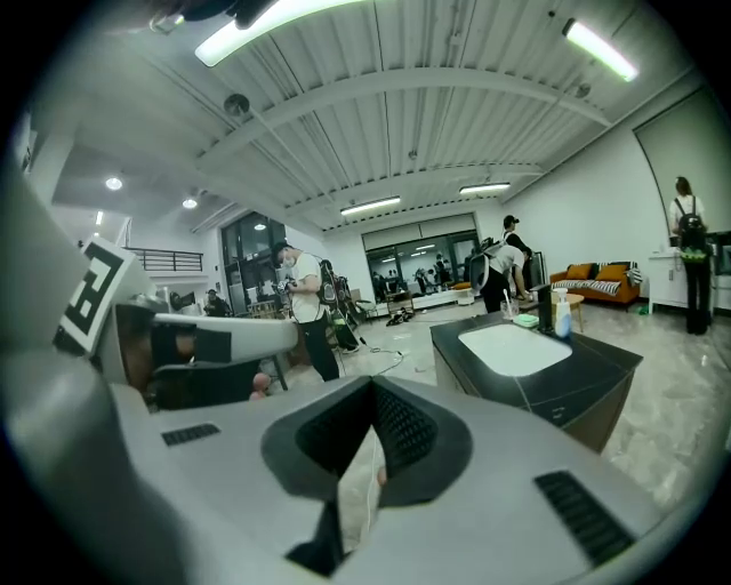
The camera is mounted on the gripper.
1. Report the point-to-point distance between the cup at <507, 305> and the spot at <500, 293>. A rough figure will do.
116 cm.
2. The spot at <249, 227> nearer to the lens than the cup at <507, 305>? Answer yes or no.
No.
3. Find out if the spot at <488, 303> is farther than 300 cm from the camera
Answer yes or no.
No.
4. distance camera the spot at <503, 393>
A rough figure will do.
31 cm.
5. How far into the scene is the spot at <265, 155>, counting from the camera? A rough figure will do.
160 cm.
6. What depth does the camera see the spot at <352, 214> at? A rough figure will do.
413 cm.
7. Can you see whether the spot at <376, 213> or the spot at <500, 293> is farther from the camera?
The spot at <376, 213>.
